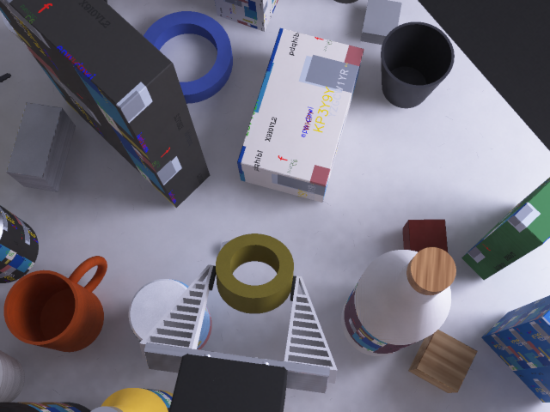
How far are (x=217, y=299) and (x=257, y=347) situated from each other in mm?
67

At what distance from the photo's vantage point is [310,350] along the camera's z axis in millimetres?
420

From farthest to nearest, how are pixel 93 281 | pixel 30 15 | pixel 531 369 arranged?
pixel 93 281 → pixel 531 369 → pixel 30 15

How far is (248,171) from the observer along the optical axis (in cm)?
75.6

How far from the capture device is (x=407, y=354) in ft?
2.443

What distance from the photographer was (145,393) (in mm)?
599

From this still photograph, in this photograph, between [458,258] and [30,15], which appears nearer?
[30,15]

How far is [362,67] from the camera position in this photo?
0.836 m

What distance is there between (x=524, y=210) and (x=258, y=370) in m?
0.312

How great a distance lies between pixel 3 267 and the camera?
2.350 feet

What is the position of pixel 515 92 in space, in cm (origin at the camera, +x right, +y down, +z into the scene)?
(56.6, -26.8, 165.1)

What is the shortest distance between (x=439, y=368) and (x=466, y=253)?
137mm

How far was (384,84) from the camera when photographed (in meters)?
0.791

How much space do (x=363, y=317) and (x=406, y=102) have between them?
31.3 cm

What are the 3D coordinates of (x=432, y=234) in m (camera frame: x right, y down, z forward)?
(0.166, 0.030, 0.739)

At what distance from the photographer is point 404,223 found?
783 millimetres

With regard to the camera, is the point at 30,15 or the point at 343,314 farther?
the point at 343,314
